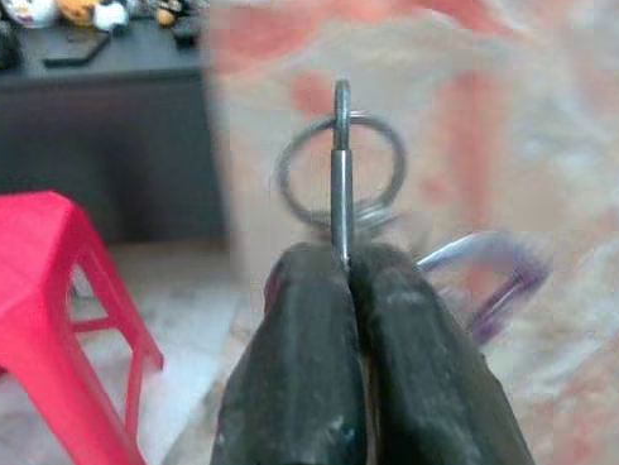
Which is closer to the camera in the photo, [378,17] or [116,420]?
[378,17]

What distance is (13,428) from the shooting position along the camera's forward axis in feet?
3.144

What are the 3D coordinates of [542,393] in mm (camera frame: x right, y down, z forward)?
(174, 121, 377)

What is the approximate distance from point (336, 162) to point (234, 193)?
128mm

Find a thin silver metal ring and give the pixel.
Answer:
(339,169)

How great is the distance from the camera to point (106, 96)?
82.4 centimetres

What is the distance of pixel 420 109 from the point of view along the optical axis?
0.242m

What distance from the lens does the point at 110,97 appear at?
32.50 inches

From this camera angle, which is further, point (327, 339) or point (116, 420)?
point (116, 420)

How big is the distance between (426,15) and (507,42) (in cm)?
4.0

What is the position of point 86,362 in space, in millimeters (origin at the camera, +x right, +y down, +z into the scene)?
(-305, 177, 687)

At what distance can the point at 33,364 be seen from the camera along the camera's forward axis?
1.942ft

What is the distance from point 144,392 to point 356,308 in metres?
1.063

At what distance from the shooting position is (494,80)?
0.239m

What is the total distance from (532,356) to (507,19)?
23.1cm

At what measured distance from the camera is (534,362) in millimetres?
355

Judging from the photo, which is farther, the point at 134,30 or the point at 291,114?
the point at 134,30

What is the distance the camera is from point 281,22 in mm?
208
